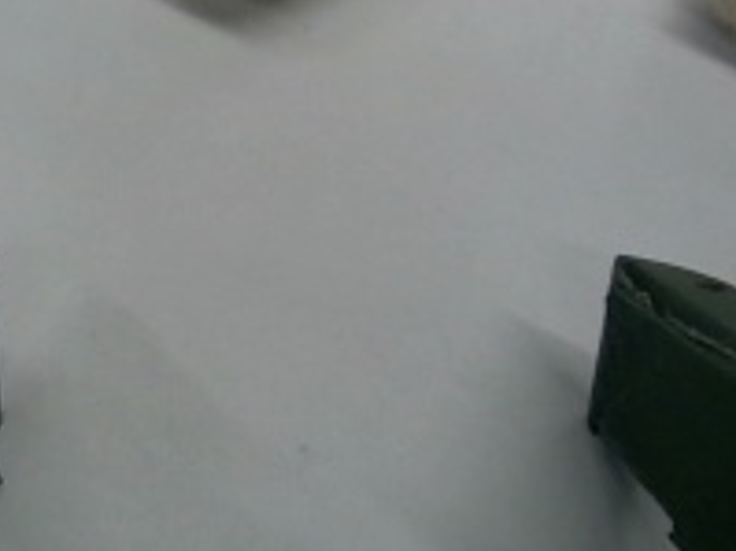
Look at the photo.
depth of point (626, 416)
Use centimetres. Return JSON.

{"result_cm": 9}

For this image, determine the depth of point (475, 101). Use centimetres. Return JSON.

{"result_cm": 13}

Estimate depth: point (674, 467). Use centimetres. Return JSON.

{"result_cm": 8}

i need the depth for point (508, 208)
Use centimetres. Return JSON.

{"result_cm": 12}

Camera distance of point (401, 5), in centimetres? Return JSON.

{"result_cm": 14}

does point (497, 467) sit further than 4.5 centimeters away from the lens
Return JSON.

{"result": true}

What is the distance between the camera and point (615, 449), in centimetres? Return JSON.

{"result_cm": 10}

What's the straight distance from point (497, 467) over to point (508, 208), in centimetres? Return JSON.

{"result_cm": 4}

